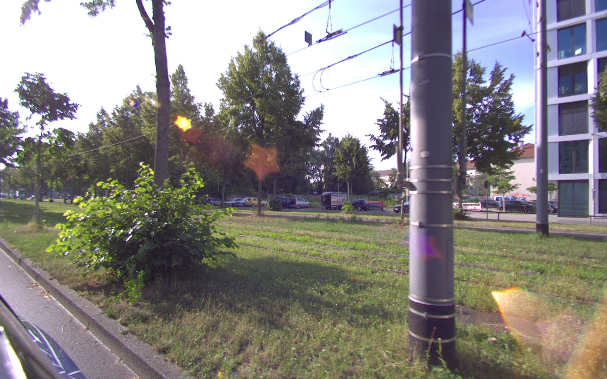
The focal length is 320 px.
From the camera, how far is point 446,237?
1096 cm

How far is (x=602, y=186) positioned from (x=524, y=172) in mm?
60064

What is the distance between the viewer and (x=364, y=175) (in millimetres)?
27555

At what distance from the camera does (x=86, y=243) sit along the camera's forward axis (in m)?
8.06

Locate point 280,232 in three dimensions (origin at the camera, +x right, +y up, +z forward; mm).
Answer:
(-732, -1746, 12771)

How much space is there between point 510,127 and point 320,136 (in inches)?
467

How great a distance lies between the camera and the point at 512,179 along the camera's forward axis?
3729 centimetres

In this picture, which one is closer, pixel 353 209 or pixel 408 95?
pixel 408 95

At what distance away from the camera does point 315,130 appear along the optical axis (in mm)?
19260

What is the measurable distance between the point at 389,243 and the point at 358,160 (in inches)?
730

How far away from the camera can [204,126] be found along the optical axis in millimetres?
29118

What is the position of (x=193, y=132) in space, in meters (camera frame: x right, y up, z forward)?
(-9.47, 4.92, 28.38)

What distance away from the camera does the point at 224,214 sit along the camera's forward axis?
5.47 meters

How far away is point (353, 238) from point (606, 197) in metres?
28.9

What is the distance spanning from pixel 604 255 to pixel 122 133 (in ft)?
112

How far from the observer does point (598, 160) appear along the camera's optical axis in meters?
26.8

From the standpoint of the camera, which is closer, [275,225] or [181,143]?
[275,225]

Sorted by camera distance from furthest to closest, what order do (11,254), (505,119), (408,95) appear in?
(505,119), (11,254), (408,95)

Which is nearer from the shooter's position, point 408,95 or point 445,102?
point 445,102

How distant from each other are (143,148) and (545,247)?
33381mm

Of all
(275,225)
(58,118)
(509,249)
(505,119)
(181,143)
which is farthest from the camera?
(181,143)

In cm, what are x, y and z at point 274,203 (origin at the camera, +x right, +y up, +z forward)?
(-272, -159, 3499)

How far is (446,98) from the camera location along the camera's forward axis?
2341mm
